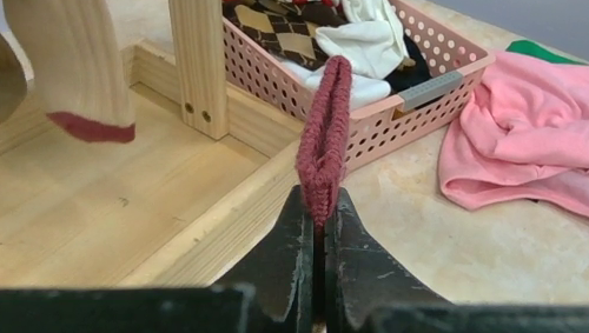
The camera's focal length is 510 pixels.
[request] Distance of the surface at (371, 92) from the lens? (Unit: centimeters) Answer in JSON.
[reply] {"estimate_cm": 40.7}
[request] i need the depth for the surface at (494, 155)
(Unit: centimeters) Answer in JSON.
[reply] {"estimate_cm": 45.5}
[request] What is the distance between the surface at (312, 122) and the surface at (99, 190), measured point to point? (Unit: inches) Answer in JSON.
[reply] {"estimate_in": 13.4}
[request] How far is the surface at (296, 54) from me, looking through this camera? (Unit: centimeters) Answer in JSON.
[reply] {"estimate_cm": 46.5}
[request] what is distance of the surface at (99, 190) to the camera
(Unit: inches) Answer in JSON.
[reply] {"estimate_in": 16.9}
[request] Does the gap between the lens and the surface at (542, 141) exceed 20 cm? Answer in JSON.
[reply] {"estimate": true}
